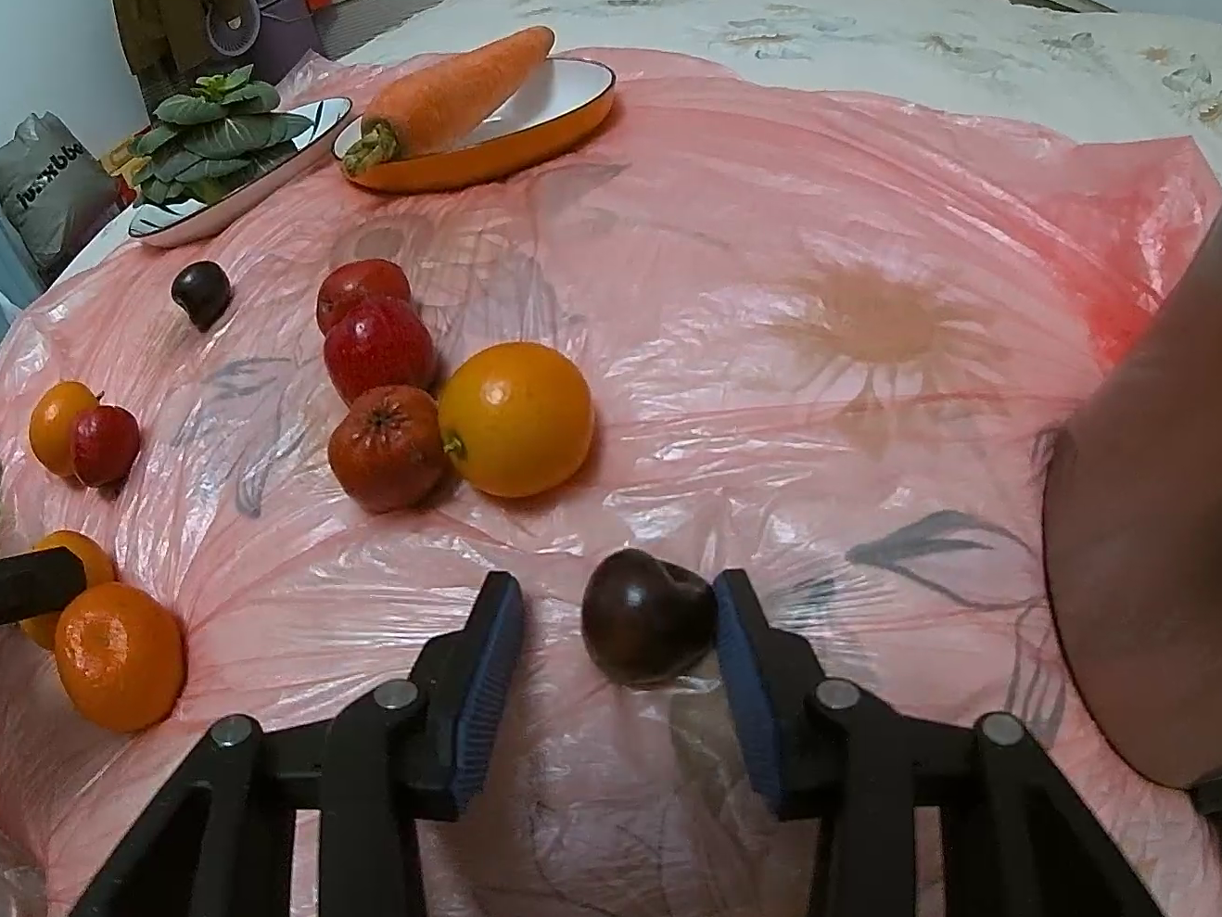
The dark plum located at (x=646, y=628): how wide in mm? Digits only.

27

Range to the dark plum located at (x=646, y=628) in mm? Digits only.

99

